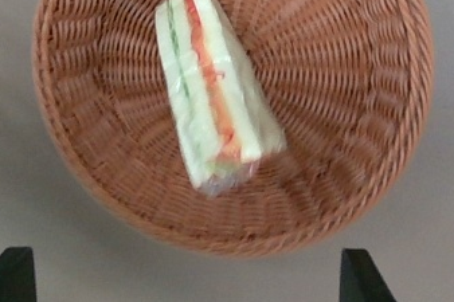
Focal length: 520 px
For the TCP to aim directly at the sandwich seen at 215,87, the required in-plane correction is 3 mm to the right and 24 mm up.
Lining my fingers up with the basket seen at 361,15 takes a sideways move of 112 mm to the right.
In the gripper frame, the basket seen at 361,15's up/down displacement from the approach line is 68 mm up.
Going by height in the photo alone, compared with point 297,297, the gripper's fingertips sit higher.
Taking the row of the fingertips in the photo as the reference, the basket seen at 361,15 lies above it.
